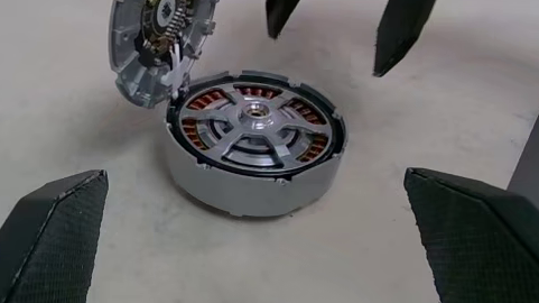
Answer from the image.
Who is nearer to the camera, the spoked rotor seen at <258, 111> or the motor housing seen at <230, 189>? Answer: The motor housing.
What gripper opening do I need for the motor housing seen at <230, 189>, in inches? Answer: roughly 3.3in
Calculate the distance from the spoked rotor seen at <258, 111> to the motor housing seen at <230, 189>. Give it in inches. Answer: Straight line: 2.0in.
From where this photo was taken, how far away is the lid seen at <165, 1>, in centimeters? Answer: 19.9cm or so.
